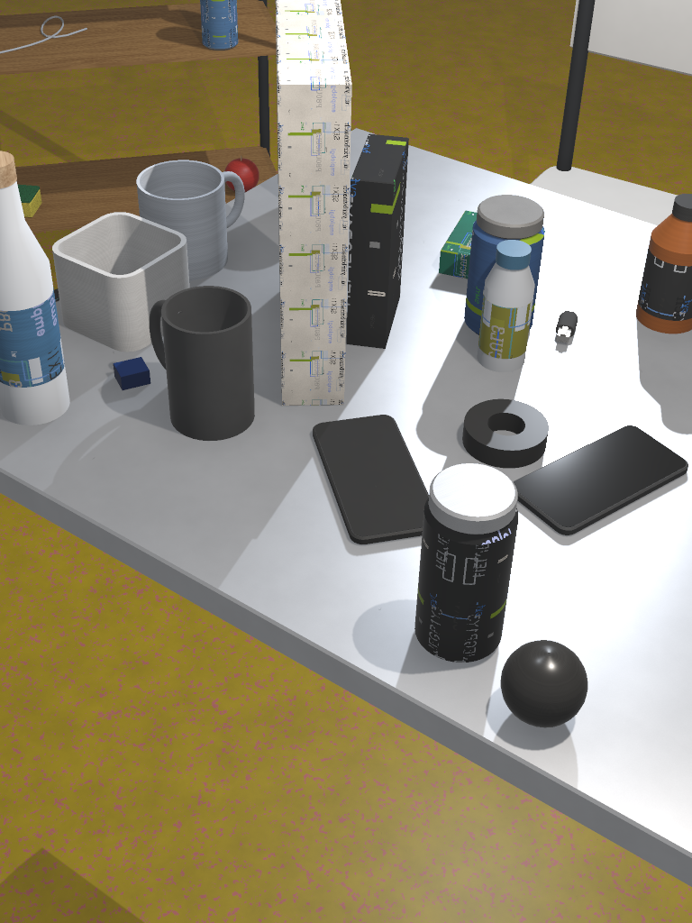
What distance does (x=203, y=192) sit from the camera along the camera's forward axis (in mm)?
1284

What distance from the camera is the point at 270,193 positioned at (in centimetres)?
140.9

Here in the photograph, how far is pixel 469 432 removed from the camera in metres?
1.045

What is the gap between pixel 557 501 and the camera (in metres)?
0.995

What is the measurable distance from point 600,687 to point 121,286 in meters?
0.551

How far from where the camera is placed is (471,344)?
118.1 centimetres

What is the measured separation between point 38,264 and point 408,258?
442 mm

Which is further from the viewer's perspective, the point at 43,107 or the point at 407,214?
the point at 43,107

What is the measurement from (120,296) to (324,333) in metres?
0.201

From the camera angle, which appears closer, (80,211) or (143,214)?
(143,214)

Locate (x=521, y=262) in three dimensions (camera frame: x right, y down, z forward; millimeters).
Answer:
(152, -172, 1083)

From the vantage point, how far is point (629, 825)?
0.777 meters

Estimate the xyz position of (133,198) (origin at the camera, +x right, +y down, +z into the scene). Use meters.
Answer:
(-0.425, -0.526, 2.505)

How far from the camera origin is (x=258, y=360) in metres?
1.153

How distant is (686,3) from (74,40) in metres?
1.094

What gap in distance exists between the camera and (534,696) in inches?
31.35
